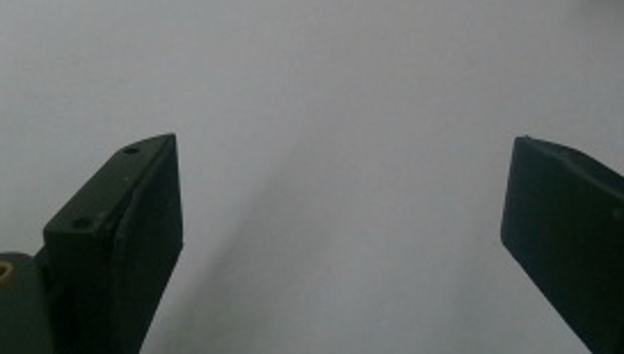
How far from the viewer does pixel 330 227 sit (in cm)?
15.8

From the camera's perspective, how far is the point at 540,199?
0.306ft

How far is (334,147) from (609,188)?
0.333 ft

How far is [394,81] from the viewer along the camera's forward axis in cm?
19.1

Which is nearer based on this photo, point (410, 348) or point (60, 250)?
point (60, 250)

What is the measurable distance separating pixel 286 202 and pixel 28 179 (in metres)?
0.077

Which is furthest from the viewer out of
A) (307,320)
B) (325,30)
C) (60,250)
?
(325,30)

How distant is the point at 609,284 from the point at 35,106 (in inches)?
6.17

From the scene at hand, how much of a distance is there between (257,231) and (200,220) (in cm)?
1.8

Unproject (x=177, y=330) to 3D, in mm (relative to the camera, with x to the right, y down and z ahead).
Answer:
(-37, 41, 134)

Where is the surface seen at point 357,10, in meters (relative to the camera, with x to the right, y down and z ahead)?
(0.019, -0.069, 0.204)

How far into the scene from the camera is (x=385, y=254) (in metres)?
0.158

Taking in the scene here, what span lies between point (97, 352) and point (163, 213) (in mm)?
26

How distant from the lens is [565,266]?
0.087 m

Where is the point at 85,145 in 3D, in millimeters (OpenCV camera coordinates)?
(-70, -10, 150)

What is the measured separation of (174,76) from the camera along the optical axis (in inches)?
6.64

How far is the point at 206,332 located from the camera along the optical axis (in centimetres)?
13.6

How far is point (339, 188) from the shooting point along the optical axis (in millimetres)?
165

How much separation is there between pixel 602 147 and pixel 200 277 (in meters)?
0.165

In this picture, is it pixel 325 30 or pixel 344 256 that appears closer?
pixel 344 256

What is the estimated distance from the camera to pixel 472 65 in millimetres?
205

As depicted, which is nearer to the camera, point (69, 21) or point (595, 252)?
point (595, 252)

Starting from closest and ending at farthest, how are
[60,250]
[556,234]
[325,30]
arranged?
[60,250], [556,234], [325,30]
